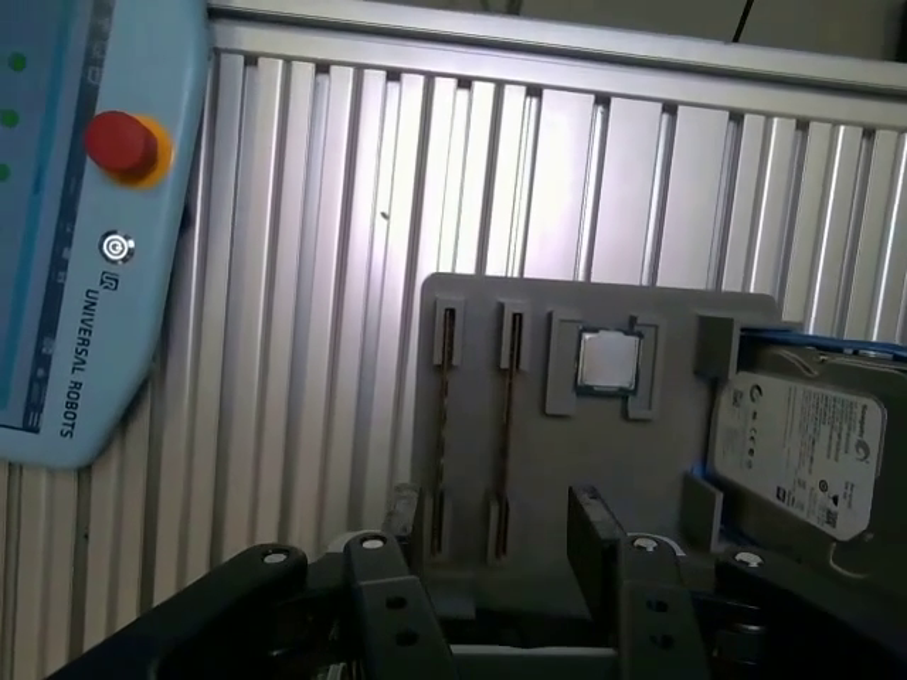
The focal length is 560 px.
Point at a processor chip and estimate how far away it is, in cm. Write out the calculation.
Position in the image: (610, 361)
Endpoints: (604, 392), (611, 330)
Size in pixels = √((611 - 604)² + (392 - 330)²) = 62 px
True size ≈ 3.5 cm
Distance = focal length · true size / size in pixels = 560 · 3.5 / 62 = 31.6 cm
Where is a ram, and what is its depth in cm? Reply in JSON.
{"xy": [447, 384], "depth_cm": 31.7}
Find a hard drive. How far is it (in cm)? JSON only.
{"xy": [794, 441], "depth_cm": 25.1}
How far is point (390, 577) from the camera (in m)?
0.095
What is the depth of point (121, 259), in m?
0.283
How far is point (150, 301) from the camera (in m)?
0.287
